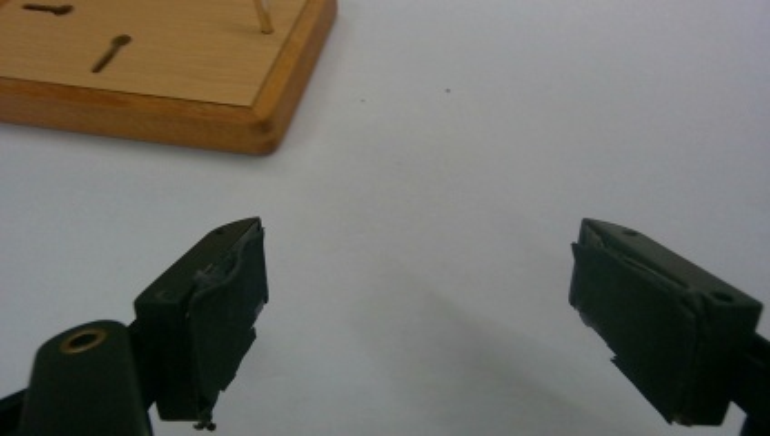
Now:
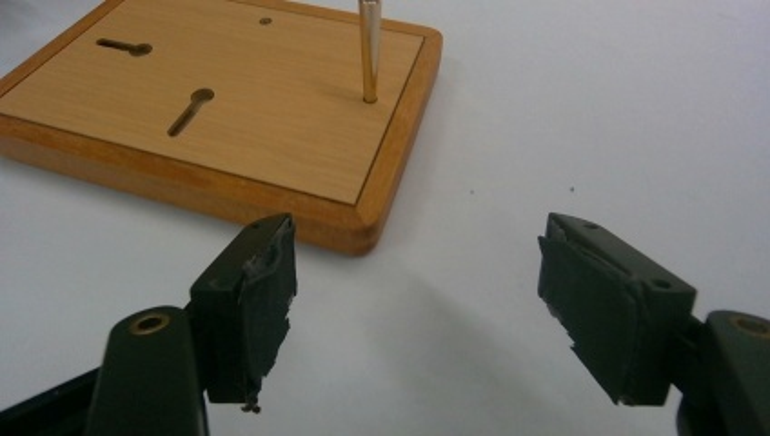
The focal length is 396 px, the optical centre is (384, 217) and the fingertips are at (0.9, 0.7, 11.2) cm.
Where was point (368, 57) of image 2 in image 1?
out of view
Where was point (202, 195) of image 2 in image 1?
[124, 114]
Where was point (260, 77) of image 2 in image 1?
[172, 22]
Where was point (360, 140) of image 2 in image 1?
[258, 61]
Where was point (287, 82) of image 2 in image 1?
[196, 24]
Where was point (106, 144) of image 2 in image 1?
[35, 83]
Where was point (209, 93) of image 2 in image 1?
[127, 38]
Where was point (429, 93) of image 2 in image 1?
[328, 30]
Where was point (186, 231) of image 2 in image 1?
[116, 155]
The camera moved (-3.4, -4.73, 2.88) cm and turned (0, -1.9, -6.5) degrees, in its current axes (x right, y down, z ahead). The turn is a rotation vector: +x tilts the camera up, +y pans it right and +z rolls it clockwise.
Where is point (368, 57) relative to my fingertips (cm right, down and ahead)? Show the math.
Match in image 1: out of view, so can't triangulate
Estimated depth: about 15.2 cm
Right of the camera = (x - centre x) * depth / focal length = (368 - 384) * 15.2 / 396 = -0.6 cm
Down from the camera = (y - centre y) * depth / focal length = (57 - 217) * 15.2 / 396 = -6.1 cm
From the fingertips = (right, down, depth) - fingertips = (-0.6, -6.1, 15.2) - (0.9, 0.7, 11.2) = (-1.5, -6.8, 4.0) cm
Is that point where the fingertips would close? no
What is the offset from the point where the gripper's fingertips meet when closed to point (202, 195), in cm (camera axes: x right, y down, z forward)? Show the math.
Match in image 1: (124, 114)
Lens distortion: small
Without the rotation = (124, 114) rotated by (0, 1.9, 6.5) degrees = (155, 89)
Parallax in y = 89 - 195 = -106 px
Pixels from centre = 89 - 217 = -128 px
Depth = (focal length * move down - pixels from centre * move ahead) / parallax = (396 * (-4.73) - (-128) * 2.88) / (-106) = (-1873.08 - (-368.64)) / (-106) = -1504.44 / (-106) = 14.2 cm
Right of the camera = (x - centre x) * depth / focal length = (202 - 384) * 14.2 / 396 = -6.5 cm
Down from the camera = (y - centre y) * depth / focal length = (195 - 217) * 14.2 / 396 = -0.8 cm
From the fingertips = (right, down, depth) - fingertips = (-6.5, -0.8, 14.2) - (0.9, 0.7, 11.2) = (-7.4, -1.5, 3.0) cm
Is that point where the fingertips would close? no
